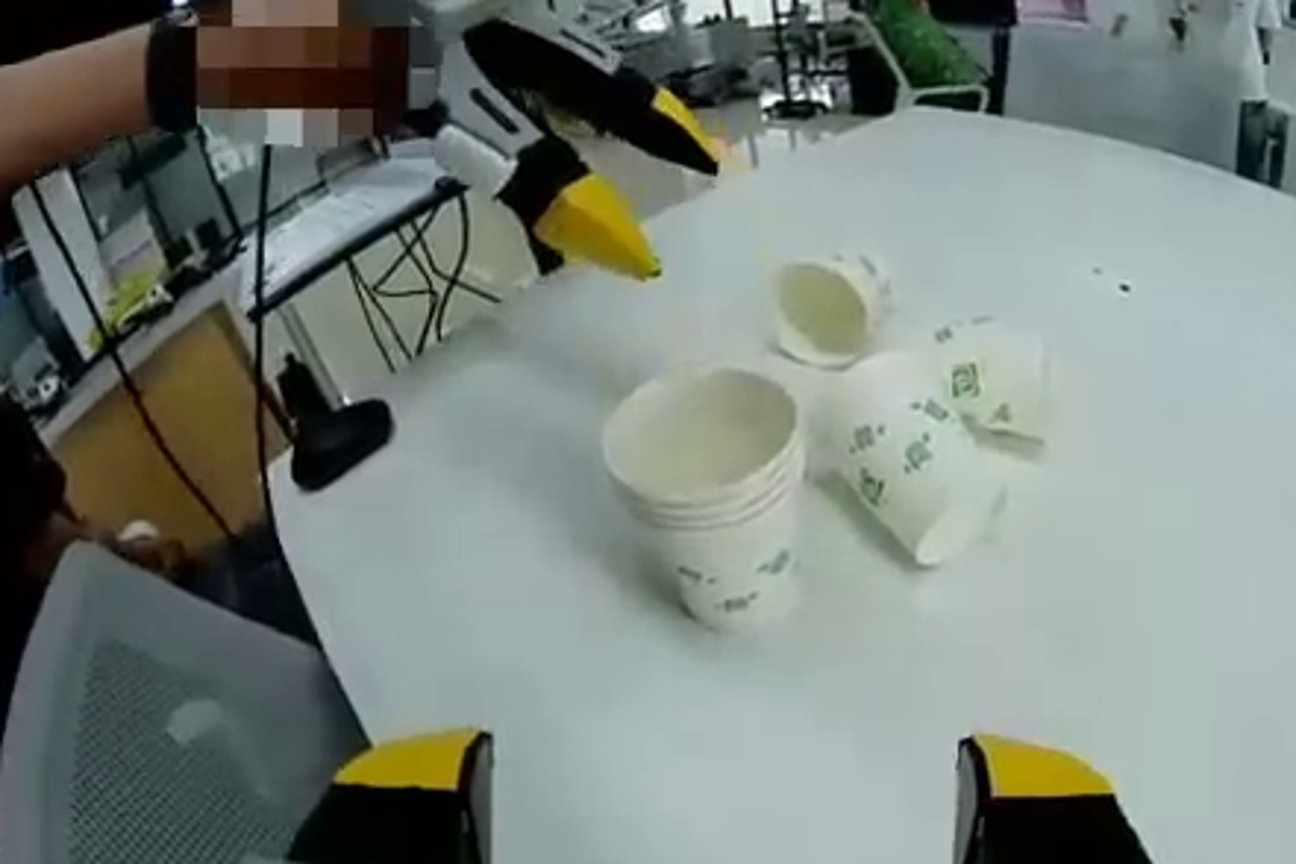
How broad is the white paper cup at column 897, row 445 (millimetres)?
58 millimetres or so.
